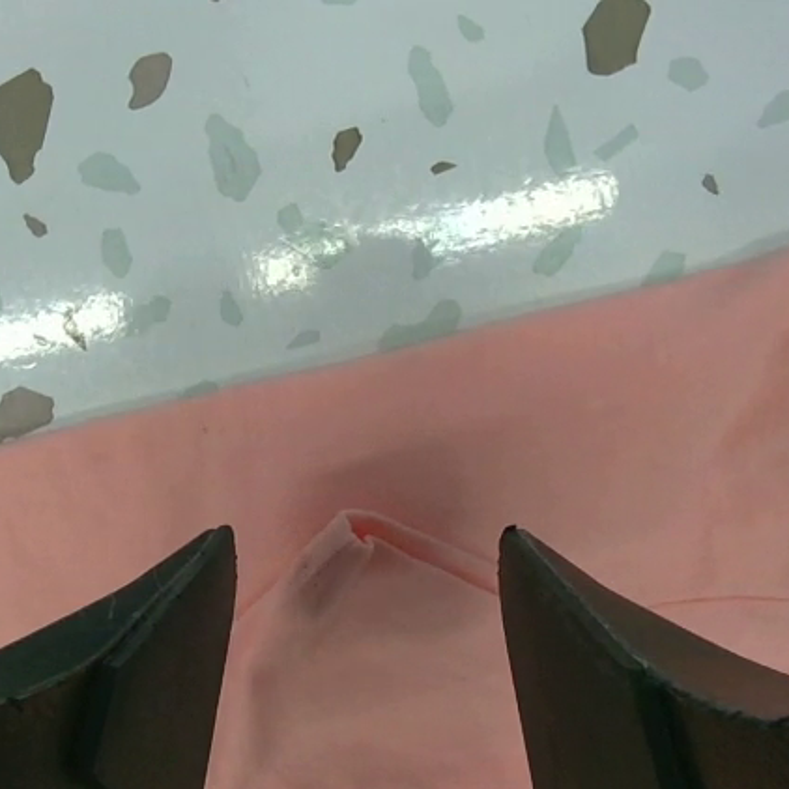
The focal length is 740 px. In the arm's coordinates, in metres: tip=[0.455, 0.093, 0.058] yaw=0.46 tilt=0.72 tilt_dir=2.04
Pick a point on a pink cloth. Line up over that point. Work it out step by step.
Pink cloth: at (728, 440)
Going straight down, the gripper lands at: (368, 504)
Error right in the picture ≈ 0.093 m
Error up in the picture ≈ 0.016 m
Picture right, in the arm's axes = (cos(yaw), sin(yaw)) = (cos(0.46), sin(0.46)) = (0.896, 0.444)
Picture up, in the arm's axes = (-sin(yaw), cos(yaw)) = (-0.444, 0.896)
Move = error right × picture right + error up × picture up = 0.093 × (0.896, 0.444) + 0.016 × (-0.444, 0.896) = (0.076, 0.056) m
Goal = tip + move = (0.455, 0.093) + (0.076, 0.056) = (0.531, 0.149) m
Distance to move = √(0.076² + 0.056²) = 0.094 m
Lined up already (within 0.02 m)? 0.094 ≥ 0.02, so no
